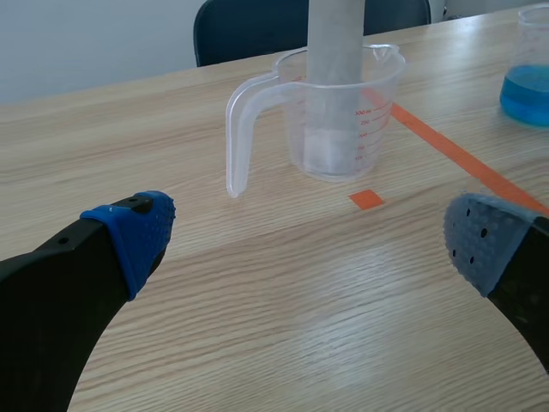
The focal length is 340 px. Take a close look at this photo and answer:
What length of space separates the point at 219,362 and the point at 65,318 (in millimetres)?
117

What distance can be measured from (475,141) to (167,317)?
30.0 centimetres

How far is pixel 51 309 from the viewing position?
0.07m

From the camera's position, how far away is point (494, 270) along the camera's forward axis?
0.09 m

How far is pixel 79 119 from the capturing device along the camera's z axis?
0.42 metres

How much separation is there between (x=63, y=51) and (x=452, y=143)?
967 millimetres

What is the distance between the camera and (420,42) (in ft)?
1.76

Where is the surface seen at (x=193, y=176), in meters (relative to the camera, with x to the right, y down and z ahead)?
(-0.075, -0.032, 0.302)

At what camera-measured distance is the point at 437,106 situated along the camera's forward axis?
366 millimetres

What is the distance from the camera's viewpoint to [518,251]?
0.08 meters

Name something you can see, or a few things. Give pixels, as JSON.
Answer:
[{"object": "clear beaker", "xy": [334, 112]}]

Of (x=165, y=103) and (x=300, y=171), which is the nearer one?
(x=300, y=171)

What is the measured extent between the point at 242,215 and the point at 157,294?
84 mm

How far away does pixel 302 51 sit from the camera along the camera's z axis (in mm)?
274

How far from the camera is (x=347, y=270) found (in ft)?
0.69

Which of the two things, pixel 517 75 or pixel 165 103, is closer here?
pixel 517 75

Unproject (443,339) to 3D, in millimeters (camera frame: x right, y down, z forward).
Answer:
(85, 66, 173)

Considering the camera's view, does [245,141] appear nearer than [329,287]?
No
